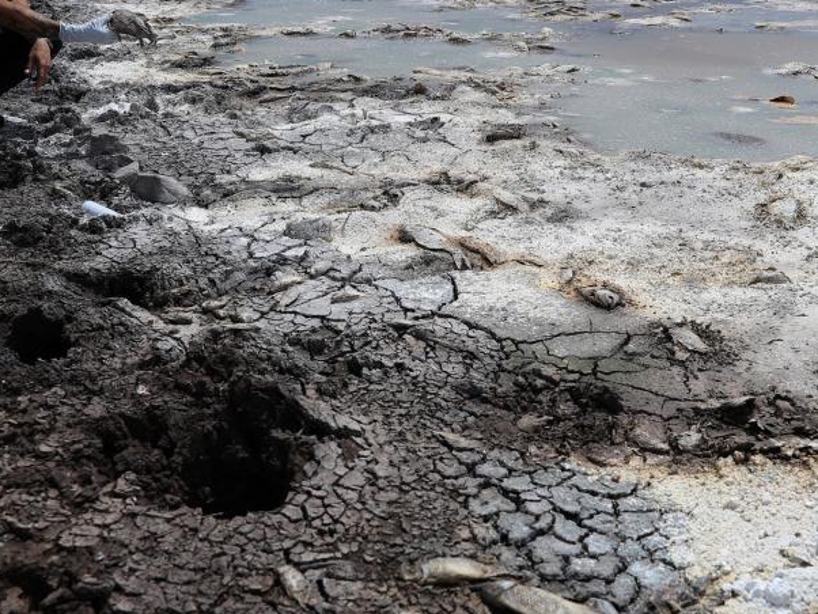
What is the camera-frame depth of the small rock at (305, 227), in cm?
358.6
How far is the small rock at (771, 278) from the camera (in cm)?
322.9
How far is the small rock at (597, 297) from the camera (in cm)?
304.3
